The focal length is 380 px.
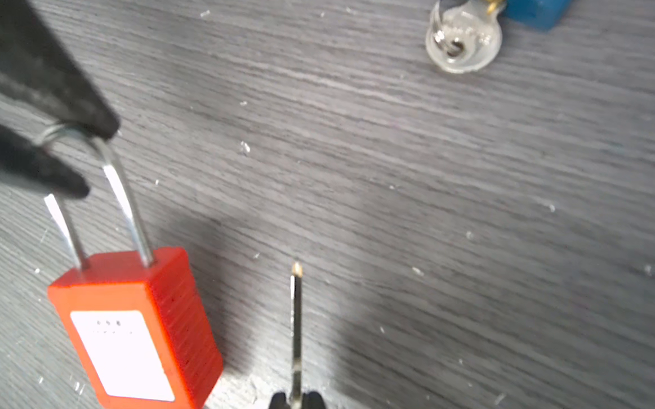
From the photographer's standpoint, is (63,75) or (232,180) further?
(232,180)

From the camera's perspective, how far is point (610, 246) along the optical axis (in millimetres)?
102

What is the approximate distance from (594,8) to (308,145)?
0.086 metres

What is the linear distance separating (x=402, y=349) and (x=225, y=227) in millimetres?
69

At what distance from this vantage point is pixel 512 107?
0.110 meters

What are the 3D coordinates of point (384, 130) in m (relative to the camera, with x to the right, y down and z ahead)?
(0.017, -0.022, 0.119)

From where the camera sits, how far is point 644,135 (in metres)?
0.101

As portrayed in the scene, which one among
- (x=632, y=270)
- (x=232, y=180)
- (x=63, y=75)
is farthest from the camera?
(x=232, y=180)

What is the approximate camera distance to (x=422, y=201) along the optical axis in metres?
0.115

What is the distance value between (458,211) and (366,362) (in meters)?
0.049

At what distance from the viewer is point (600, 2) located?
0.106 metres

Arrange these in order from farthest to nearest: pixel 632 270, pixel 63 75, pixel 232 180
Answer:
pixel 232 180 > pixel 632 270 > pixel 63 75

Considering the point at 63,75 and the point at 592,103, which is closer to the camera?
the point at 63,75

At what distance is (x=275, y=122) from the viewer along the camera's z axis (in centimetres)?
13.0

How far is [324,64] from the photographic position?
0.413 feet

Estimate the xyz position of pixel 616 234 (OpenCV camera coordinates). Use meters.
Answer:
(0.071, 0.007, 0.101)

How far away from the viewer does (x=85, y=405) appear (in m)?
0.146

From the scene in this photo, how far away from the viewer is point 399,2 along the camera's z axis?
0.395ft

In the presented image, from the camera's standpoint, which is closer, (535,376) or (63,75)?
(63,75)

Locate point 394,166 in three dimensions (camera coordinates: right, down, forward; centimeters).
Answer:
(2.0, -1.1, 11.8)

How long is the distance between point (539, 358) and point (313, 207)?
0.237 ft

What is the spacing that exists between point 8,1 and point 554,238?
5.27 inches

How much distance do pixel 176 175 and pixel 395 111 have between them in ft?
0.271
